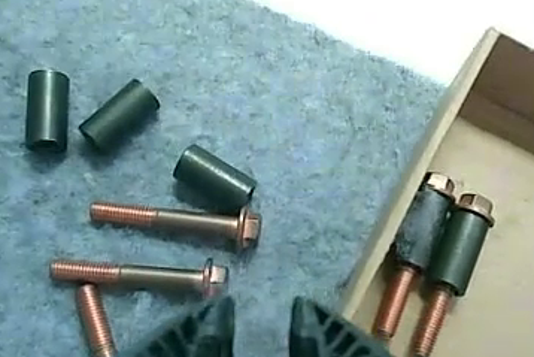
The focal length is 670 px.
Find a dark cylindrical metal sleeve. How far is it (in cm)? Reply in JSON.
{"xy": [46, 112], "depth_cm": 29.3}
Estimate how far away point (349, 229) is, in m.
0.31
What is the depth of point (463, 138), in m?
0.32
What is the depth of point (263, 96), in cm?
32.2
